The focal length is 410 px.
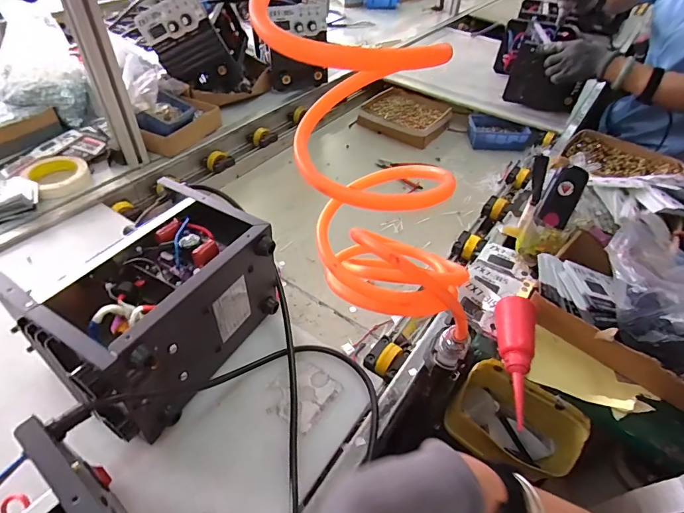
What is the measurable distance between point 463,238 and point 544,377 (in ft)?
0.940

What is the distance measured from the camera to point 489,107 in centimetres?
112.9

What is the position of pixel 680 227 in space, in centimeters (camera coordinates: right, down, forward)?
(55.7, -4.7, 67.0)

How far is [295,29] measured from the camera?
3.192 ft

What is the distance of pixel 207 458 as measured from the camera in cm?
43.2

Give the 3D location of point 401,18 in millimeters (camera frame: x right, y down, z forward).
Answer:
(233, -933, 1598)

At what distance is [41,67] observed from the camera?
80.5cm

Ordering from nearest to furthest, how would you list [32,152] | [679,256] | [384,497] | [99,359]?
1. [384,497]
2. [99,359]
3. [679,256]
4. [32,152]

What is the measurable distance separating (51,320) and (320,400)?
0.288 m

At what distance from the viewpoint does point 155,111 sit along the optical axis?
2.642 ft

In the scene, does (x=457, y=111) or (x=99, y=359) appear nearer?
(x=99, y=359)

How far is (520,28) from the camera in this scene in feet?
3.705

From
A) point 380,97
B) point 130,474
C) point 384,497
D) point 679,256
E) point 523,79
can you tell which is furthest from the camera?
point 380,97

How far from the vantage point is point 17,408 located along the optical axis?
464 millimetres

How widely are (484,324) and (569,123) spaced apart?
0.759m

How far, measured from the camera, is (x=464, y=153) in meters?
1.059

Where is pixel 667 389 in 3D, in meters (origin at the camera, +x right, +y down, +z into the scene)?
(0.390, 0.159, 0.488)

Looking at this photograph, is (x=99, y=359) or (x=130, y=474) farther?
(x=130, y=474)

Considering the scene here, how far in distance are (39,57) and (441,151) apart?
0.899 m

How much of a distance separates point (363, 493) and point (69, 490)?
7.84 inches

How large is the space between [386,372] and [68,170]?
67.5 centimetres

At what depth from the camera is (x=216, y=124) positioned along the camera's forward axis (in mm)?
902

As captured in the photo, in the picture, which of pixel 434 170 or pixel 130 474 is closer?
pixel 434 170
